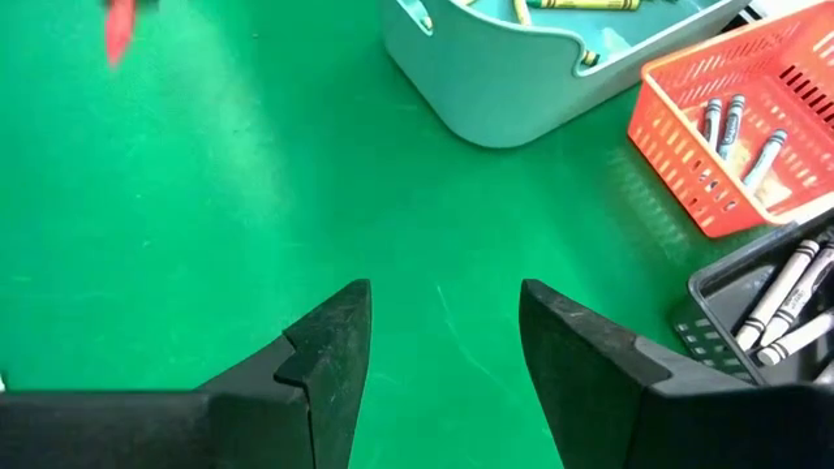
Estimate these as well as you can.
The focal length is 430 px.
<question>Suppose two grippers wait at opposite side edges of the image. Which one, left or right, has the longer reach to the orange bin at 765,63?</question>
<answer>left</answer>
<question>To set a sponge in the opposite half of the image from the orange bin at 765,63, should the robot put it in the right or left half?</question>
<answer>left</answer>
